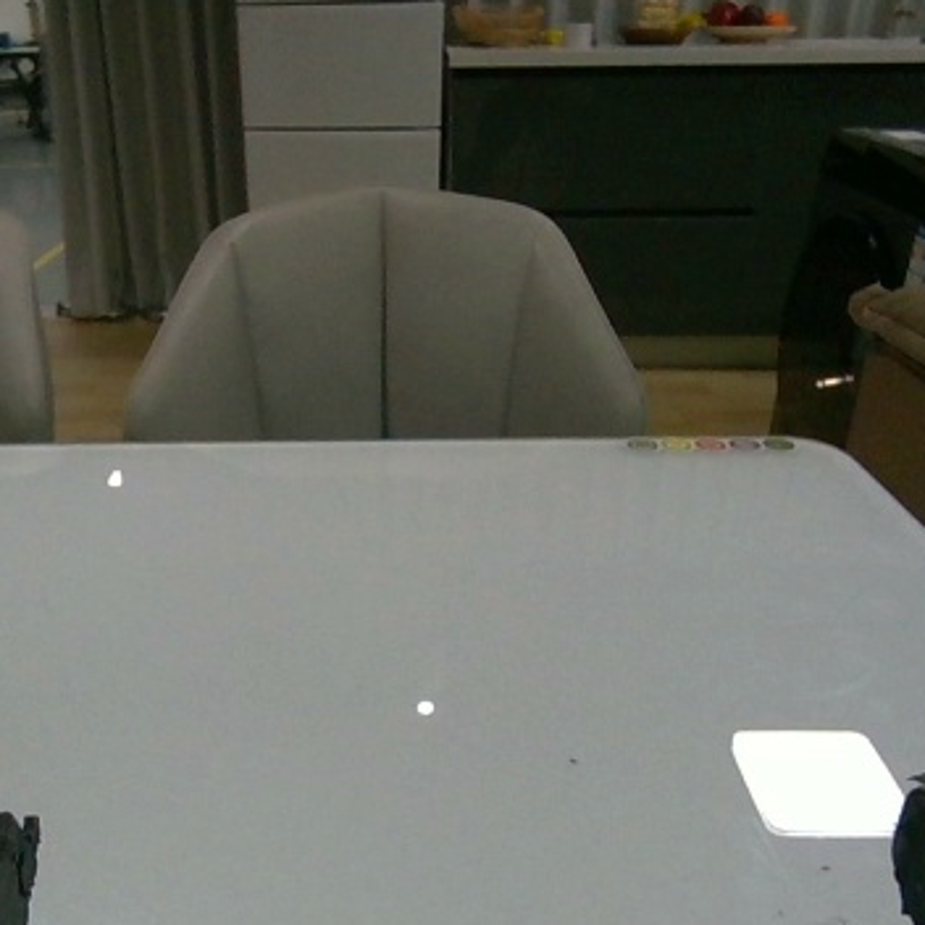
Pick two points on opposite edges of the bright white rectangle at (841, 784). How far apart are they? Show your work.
True span ≈ 7.4 cm
Edge pixels: (747, 784), (897, 784)
Span in the image = 897 − 747 = 150 px
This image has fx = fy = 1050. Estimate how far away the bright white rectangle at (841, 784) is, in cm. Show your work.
Distance from the camera = focal length × true span ÷ span in the image = 1050 × 7.4 ÷ 150 = 51.8 cm
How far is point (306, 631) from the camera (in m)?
0.634
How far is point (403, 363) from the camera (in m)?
0.978
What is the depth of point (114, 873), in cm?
45.6
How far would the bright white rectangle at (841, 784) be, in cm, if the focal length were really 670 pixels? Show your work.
Distance from the camera = focal length × true span ÷ span in the image = 670 × 7.4 ÷ 150 = 33.1 cm
